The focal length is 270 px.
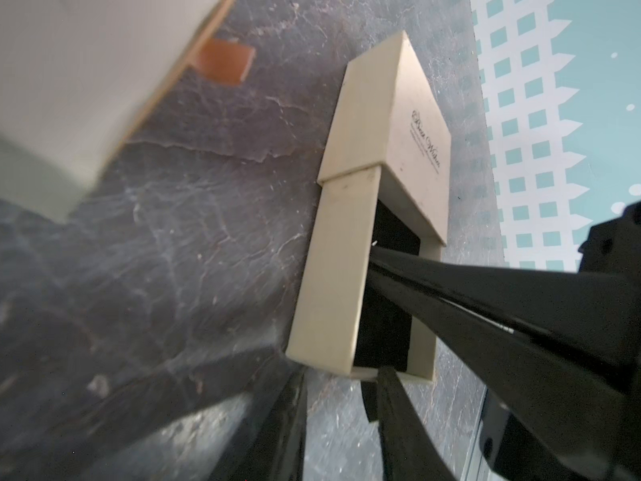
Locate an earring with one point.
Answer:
[374, 242]

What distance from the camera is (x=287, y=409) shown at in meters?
0.078

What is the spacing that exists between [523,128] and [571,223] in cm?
21.1

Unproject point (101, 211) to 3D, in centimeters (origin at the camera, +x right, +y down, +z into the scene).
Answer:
(-5.2, -0.7, 6.8)

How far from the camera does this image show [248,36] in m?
0.103

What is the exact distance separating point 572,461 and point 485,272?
0.154 feet

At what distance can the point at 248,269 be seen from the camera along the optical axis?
0.314 ft

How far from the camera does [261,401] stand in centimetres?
9.5

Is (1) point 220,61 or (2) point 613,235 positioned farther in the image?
(2) point 613,235

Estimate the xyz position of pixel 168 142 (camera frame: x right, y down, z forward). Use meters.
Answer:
(-0.043, -0.026, 0.080)

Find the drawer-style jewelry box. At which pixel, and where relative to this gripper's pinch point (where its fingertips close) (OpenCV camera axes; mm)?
[417,125], offset (43, -103, 36)

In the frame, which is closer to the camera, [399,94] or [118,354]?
[118,354]

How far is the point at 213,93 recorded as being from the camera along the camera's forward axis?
0.298ft

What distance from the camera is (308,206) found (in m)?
0.121

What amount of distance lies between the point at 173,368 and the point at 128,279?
1.00 inches

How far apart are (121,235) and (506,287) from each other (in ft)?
0.344

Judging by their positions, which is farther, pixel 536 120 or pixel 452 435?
pixel 536 120

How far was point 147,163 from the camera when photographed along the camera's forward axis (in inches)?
2.96

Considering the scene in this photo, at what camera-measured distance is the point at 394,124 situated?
112 millimetres
